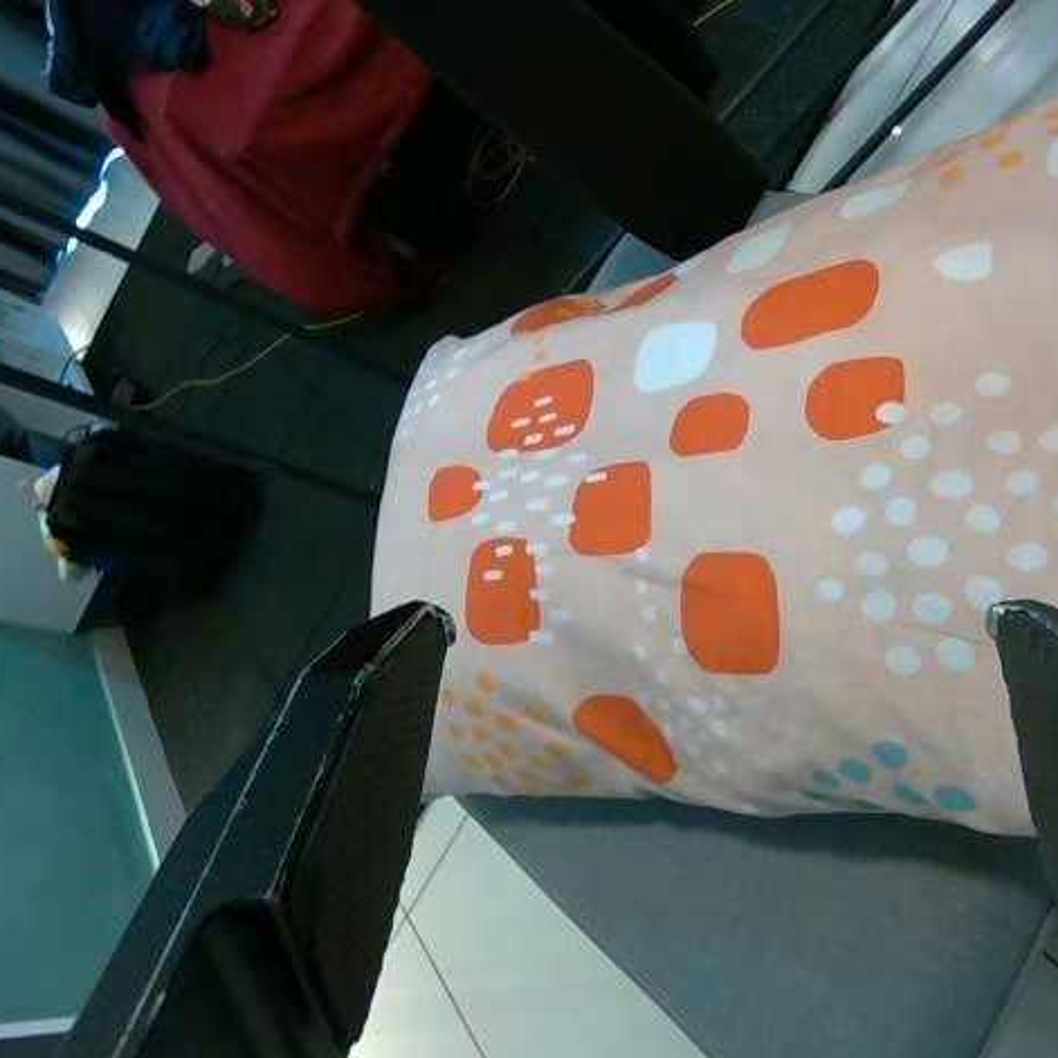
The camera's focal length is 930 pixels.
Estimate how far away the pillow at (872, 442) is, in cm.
53.1
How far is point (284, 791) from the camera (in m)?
0.07
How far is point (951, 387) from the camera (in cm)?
43.5
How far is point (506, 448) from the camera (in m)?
0.63
